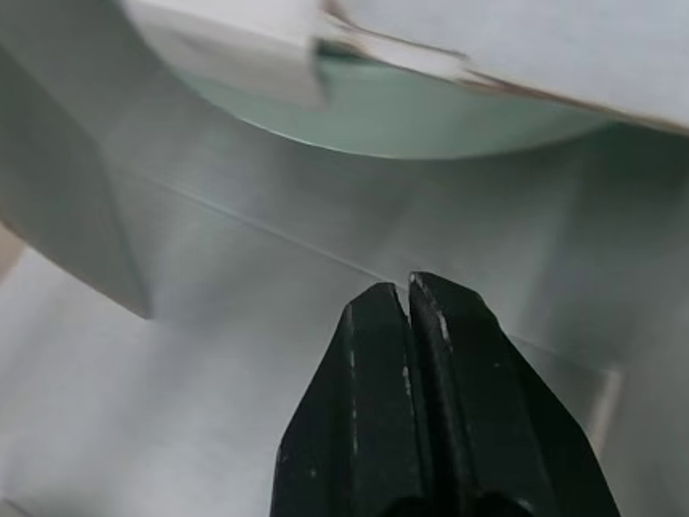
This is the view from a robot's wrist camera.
Input: Report the depth value at the surface at (x=570, y=337).
Output: 5.2 in
Input: Let me know the depth of the surface at (x=516, y=272).
Output: 5.6 in
Input: From the camera, how far is the surface at (x=243, y=169)?
Output: 6.5 in
Input: What's the as-the-crow-flies distance from the surface at (x=281, y=262) to the surface at (x=4, y=476)?
Output: 3.1 in
Input: depth of the surface at (x=211, y=230)
Output: 6.3 in
